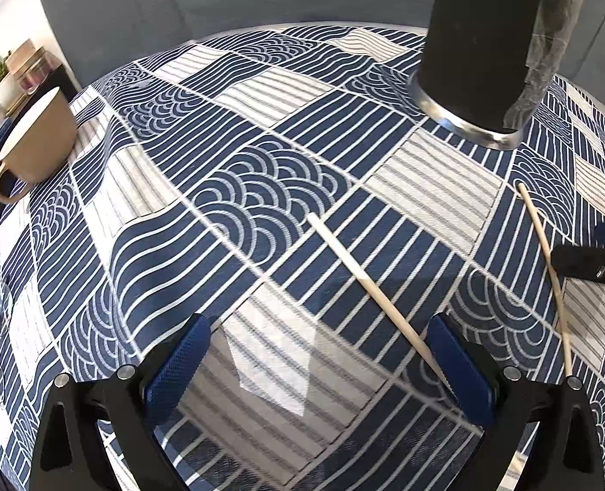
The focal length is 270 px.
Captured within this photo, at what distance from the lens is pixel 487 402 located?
0.171 feet

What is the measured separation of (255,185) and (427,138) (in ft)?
0.399

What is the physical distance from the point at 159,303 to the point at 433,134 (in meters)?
0.205

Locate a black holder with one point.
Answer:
(486, 43)

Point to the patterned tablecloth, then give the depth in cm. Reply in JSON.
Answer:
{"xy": [239, 186], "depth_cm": 15.1}

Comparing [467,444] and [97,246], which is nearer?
[467,444]

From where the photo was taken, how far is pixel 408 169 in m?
0.149

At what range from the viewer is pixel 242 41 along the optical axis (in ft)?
0.826

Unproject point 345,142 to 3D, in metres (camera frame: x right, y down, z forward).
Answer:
(0.027, -0.067, 0.161)

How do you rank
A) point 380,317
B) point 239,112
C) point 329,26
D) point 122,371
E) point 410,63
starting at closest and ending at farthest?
point 122,371
point 380,317
point 239,112
point 410,63
point 329,26

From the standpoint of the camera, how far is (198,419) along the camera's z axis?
9.7 centimetres

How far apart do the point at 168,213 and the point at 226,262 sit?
0.052 metres

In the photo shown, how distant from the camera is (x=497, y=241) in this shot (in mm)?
125

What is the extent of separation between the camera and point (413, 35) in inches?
9.90

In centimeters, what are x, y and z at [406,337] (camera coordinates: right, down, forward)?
(4.7, 4.2, 10.9)

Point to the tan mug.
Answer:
(36,138)

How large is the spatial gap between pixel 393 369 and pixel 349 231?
0.233 feet

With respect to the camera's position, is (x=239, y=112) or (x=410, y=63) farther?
(x=410, y=63)

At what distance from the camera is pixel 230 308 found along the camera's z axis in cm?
12.0

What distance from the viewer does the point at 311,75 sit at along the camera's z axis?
202 mm
